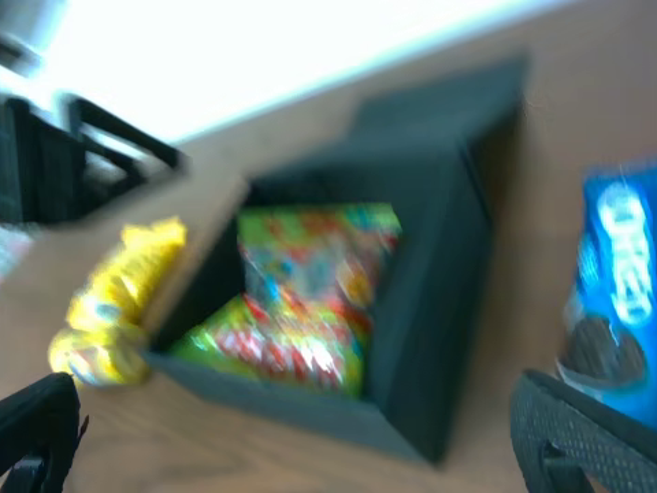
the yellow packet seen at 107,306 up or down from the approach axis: Down
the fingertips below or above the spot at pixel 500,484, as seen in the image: Above
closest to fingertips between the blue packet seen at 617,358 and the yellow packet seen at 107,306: The blue packet
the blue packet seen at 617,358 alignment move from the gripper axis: Right: 13.4 cm; down: 4.5 cm
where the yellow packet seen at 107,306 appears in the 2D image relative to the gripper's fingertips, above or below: Above
